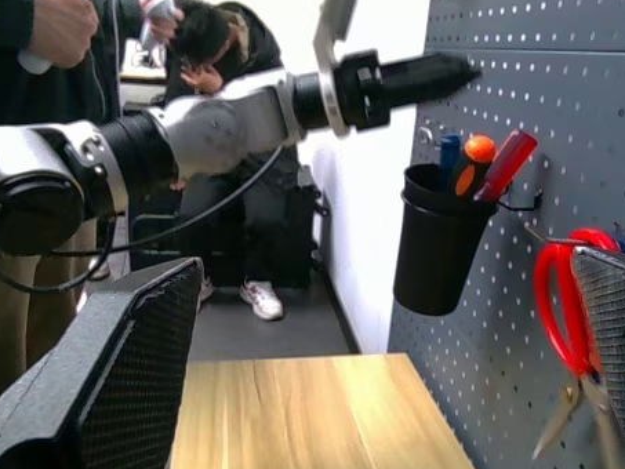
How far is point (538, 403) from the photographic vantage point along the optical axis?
0.425 meters

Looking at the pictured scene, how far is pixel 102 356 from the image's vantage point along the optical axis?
0.067m

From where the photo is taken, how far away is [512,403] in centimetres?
46.6

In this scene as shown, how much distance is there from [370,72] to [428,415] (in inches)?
15.22

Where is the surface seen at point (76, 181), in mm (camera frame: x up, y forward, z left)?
(36, 373, 158)

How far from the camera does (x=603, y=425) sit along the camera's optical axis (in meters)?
0.346

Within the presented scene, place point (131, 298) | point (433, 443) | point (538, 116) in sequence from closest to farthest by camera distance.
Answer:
point (131, 298) → point (538, 116) → point (433, 443)

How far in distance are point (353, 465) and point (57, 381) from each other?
1.655ft

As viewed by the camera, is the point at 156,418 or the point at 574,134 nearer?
the point at 156,418

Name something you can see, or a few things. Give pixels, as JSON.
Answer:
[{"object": "blue-handled screwdriver", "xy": [450, 152]}]

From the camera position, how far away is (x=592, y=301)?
98 millimetres

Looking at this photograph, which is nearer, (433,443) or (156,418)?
(156,418)

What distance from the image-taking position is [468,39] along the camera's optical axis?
547 mm

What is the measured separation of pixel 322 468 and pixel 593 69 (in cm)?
41.1

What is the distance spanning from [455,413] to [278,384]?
208 millimetres

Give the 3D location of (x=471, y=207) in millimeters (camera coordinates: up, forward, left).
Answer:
(20, 399, -118)

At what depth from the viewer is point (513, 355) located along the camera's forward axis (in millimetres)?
464

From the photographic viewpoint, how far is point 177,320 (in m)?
0.088
